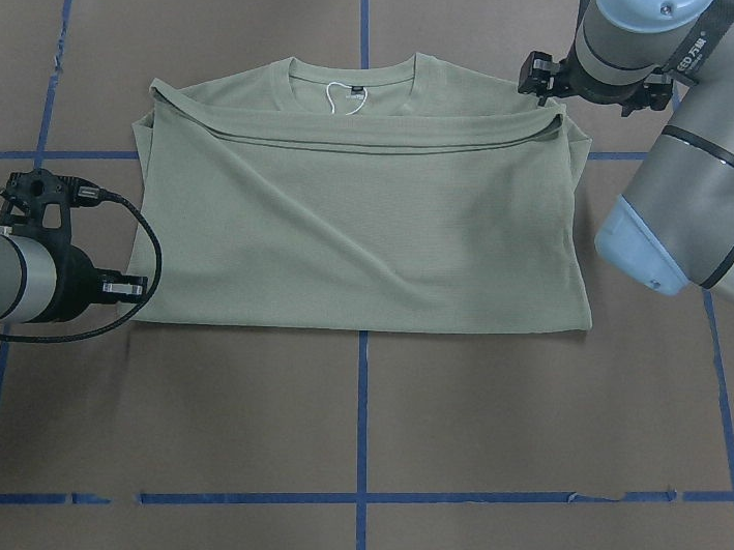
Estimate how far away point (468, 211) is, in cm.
85.9
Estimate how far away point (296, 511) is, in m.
0.76
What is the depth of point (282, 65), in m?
0.93
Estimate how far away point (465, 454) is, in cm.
77.4
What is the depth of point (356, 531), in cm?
74.4
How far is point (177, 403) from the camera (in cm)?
79.1
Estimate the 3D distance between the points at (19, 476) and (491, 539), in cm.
49.8
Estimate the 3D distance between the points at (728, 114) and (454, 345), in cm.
40.5
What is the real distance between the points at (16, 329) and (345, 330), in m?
0.37
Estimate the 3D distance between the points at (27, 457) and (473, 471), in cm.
47.2
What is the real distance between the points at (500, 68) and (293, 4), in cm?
29.3
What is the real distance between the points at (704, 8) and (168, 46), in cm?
68.3
